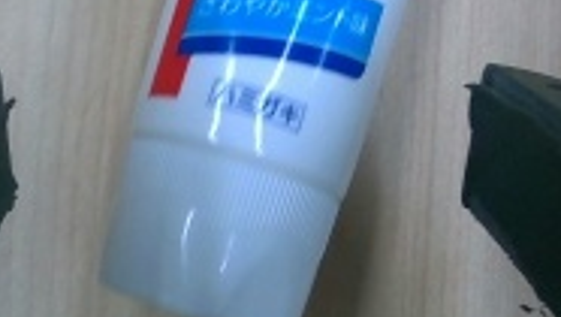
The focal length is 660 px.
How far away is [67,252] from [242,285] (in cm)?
5.0

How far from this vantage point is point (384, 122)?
0.14 metres

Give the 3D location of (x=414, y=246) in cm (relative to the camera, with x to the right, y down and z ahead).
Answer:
(2.7, 1.8, 14.1)

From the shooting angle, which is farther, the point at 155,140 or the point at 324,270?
the point at 324,270

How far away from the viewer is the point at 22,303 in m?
0.14

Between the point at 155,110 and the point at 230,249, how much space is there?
2.5cm

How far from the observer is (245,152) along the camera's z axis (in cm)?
10.2

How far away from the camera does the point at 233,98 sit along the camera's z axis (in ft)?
0.34

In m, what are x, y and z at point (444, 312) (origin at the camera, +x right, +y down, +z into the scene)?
(0.033, 0.031, 0.141)

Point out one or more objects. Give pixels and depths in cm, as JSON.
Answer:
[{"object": "toothpaste tube", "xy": [263, 37], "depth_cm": 10.3}]

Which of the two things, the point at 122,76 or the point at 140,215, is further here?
the point at 122,76

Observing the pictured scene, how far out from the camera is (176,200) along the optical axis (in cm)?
10.4

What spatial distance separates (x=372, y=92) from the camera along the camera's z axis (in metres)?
0.11

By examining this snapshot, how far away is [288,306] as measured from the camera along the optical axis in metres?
0.11

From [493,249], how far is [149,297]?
0.07 m

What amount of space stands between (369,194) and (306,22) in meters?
0.05

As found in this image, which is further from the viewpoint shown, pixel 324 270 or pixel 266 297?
pixel 324 270

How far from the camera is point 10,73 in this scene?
0.452 ft
